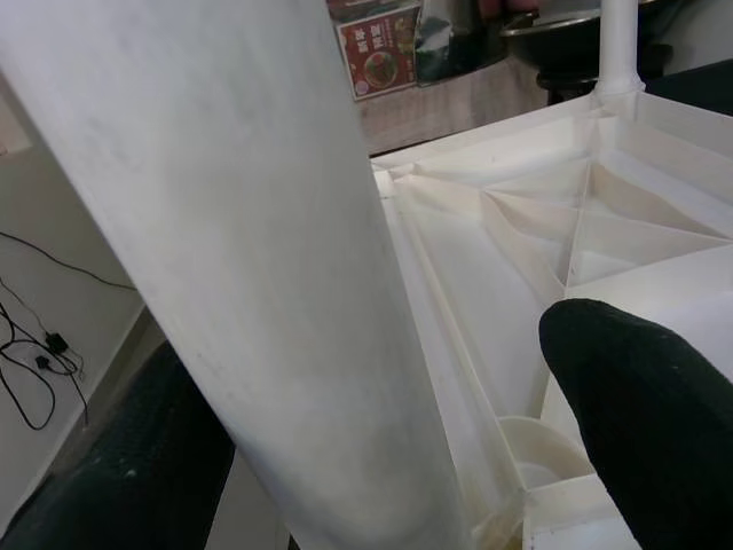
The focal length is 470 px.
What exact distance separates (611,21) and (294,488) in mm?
586

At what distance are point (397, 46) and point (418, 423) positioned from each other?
1.251 meters

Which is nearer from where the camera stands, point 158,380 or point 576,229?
point 158,380

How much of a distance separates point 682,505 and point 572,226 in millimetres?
333

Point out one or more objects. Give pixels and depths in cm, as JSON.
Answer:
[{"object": "thick white leg", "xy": [228, 252], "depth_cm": 5.7}]

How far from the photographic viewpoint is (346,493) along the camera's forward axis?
0.074 meters

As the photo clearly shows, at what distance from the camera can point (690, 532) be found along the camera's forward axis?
6.1 centimetres

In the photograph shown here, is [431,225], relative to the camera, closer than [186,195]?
No

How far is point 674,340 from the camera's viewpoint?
7.1 centimetres

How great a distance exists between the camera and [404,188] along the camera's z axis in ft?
1.637

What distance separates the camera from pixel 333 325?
0.062 metres

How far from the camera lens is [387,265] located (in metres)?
0.068

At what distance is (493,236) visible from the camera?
15.55 inches

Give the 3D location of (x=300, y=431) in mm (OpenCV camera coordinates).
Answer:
(-10, 22, 67)

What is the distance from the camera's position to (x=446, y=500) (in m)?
0.088

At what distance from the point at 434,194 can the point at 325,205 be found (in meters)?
0.424

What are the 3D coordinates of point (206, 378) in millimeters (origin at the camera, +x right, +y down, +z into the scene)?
(-23, 14, 66)
